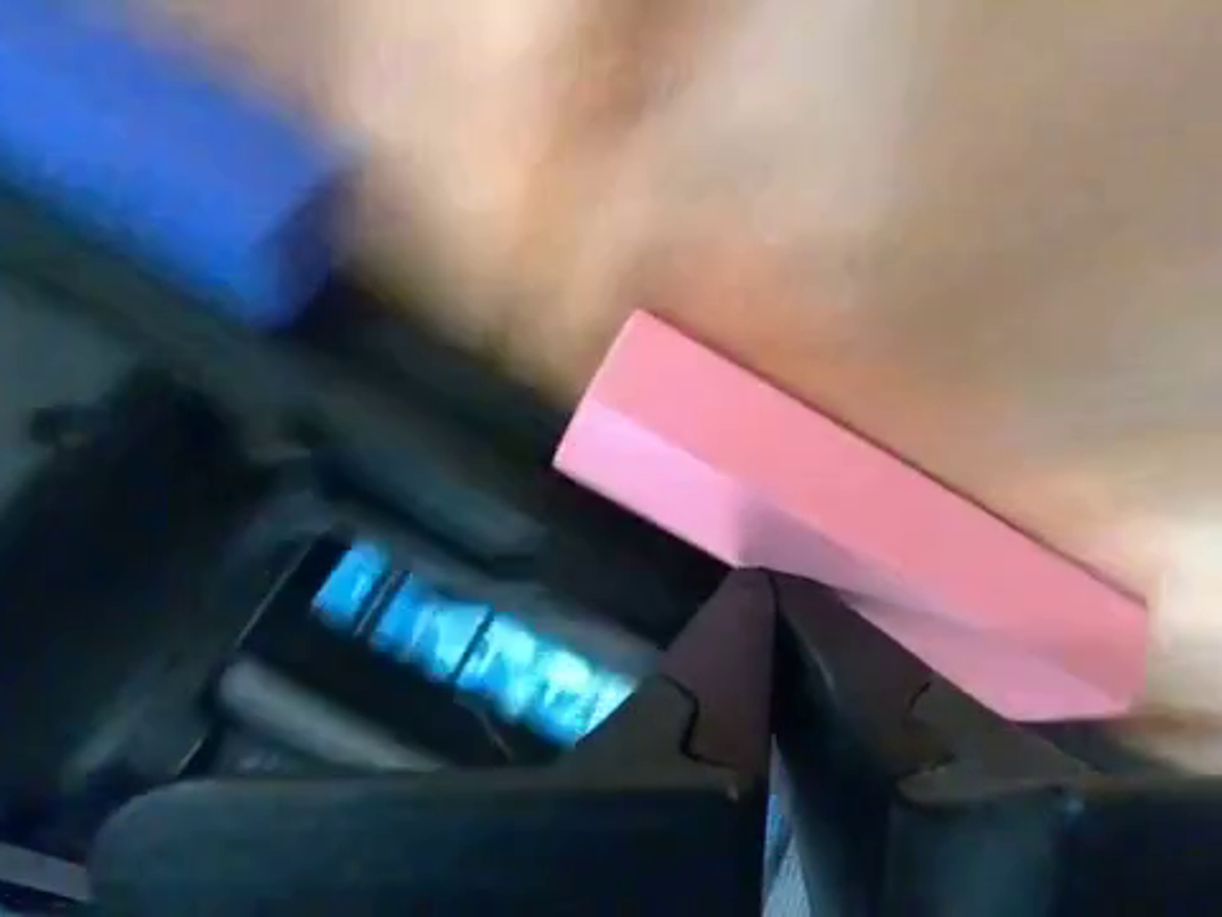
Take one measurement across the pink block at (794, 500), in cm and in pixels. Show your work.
Actual span ≈ 7.4 cm
Opposite edges: (590, 384), (1132, 694)
Apparent span = sqrt((1132 - 590)^2 + (694 - 384)^2) = 624 px
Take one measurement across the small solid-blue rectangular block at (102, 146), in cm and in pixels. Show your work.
Actual span ≈ 2.4 cm
Opposite edges: (61, 218), (158, 48)
Apparent span = sqrt((158 - 61)^2 + (218 - 48)^2) = 196 px
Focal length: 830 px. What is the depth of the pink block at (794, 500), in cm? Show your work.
Depth = focal length * actual span / apparent span = 830 * 7.4 / 624 = 9.8 cm
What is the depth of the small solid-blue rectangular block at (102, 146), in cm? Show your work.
Depth = focal length * actual span / apparent span = 830 * 2.4 / 196 = 10.2 cm
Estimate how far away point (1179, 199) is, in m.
0.061
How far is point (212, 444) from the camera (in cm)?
10.7
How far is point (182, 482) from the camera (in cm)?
10.4
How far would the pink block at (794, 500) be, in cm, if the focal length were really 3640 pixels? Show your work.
Depth = focal length * actual span / apparent span = 3640 * 7.4 / 624 = 43.2 cm
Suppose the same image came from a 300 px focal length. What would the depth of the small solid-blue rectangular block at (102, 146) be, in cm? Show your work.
Depth = focal length * actual span / apparent span = 300 * 2.4 / 196 = 3.7 cm
